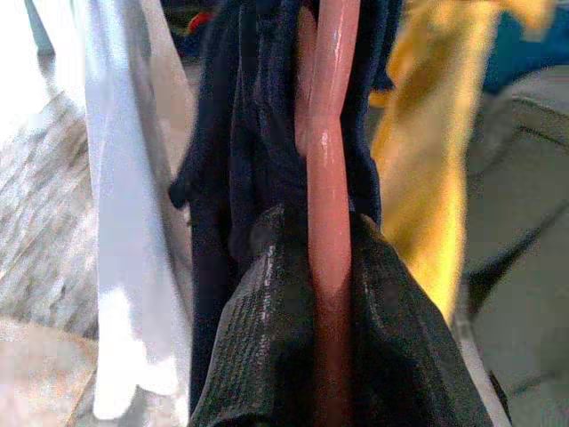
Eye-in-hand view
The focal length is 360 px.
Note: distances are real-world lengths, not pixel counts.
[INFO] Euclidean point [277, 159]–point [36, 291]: 910 millimeters
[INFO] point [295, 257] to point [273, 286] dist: 9 millimeters
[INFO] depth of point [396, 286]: 62 millimeters
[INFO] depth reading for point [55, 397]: 680 millimeters
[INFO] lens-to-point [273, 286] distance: 61 millimeters
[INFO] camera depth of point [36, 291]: 804 millimeters
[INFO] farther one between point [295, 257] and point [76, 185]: point [76, 185]
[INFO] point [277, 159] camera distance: 104 millimeters
